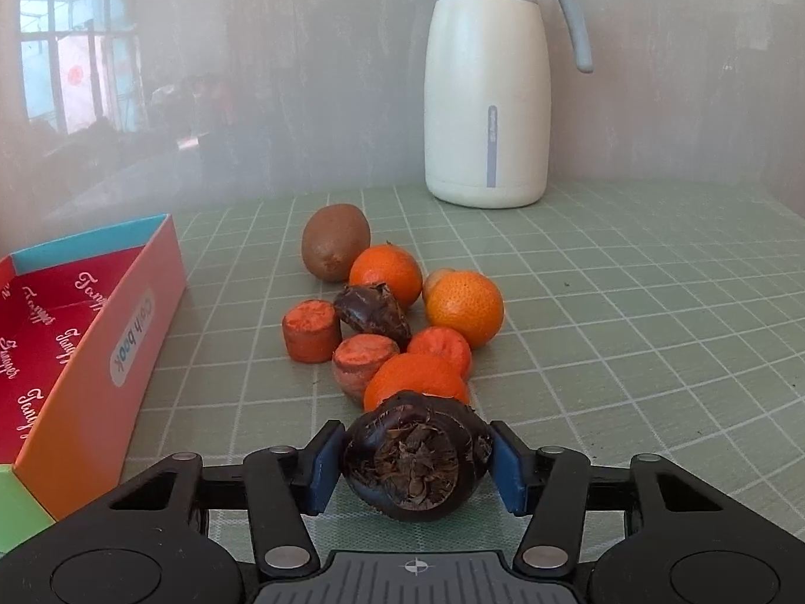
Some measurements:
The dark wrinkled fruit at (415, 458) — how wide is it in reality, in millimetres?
about 38 mm
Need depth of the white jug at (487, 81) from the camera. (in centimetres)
about 33.8 cm
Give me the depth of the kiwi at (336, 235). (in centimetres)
about 26.6 cm
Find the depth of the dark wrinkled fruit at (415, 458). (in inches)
about 4.6 in
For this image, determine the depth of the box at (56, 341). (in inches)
about 9.1 in
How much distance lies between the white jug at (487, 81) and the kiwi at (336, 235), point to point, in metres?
about 0.205 m
